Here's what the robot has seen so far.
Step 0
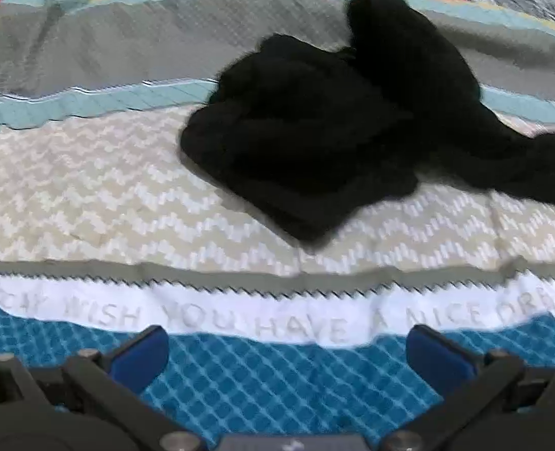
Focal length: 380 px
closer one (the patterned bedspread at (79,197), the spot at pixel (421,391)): The spot at pixel (421,391).
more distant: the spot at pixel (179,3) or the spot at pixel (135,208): The spot at pixel (179,3).
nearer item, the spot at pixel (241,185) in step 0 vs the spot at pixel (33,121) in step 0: The spot at pixel (241,185) in step 0.
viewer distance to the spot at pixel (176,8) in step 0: 60.4 cm.
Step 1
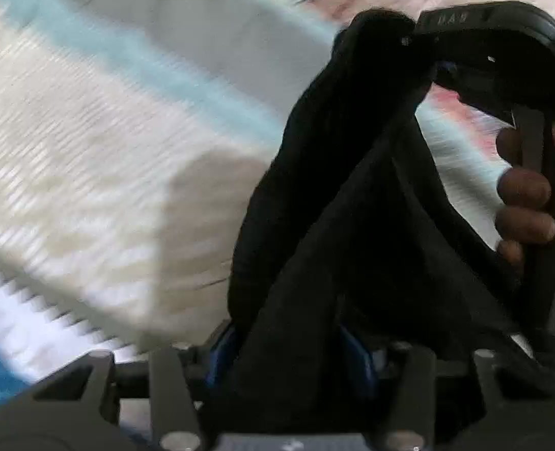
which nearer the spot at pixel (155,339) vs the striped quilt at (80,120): The spot at pixel (155,339).
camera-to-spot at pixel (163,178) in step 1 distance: 28.9 cm.
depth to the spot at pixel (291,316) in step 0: 25.6 cm.
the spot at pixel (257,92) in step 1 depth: 50.5 cm.
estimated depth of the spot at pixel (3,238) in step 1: 18.0 cm.
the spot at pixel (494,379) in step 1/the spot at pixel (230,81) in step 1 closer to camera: The spot at pixel (494,379) in step 1.
